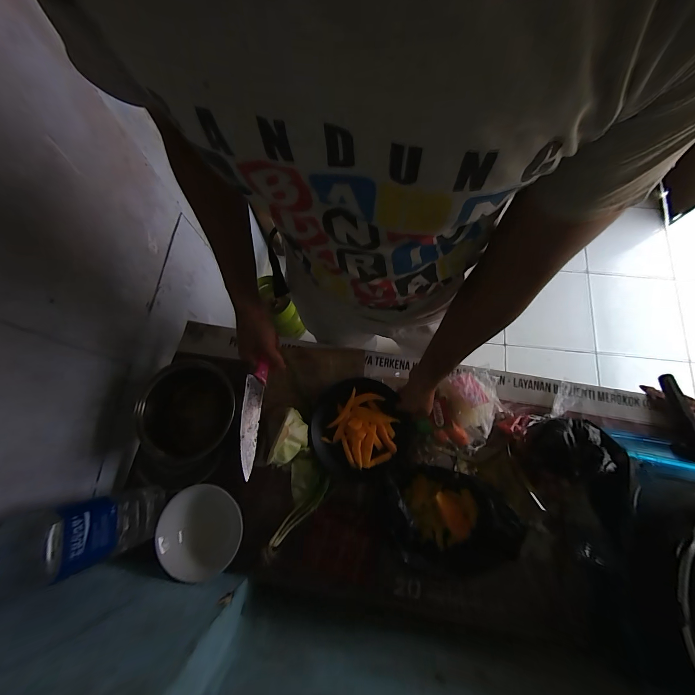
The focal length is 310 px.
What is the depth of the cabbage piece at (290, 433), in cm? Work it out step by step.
Edge pixels: (296, 409), (271, 465)
True size ~ 12.2 cm
Size in the image = sqrt((296 - 271)**2 + (465 - 409)**2) = 61 px
Distance = focal length * true size / size in the image = 310 * 12.2 / 61 = 62.0 cm
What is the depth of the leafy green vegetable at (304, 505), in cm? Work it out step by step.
Edge pixels: (302, 451), (269, 561)
True size ~ 23.0 cm
Size in the image = sqrt((302 - 269)**2 + (561 - 451)**2) = 115 px
Distance = focal length * true size / size in the image = 310 * 23.0 / 115 = 62.0 cm
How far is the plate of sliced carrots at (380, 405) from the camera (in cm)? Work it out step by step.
Edge pixels: (361, 377), (361, 480)
True size ~ 21.9 cm
Size in the image = 480 - 377 = 103 px
Distance = focal length * true size / size in the image = 310 * 21.9 / 103 = 65.9 cm
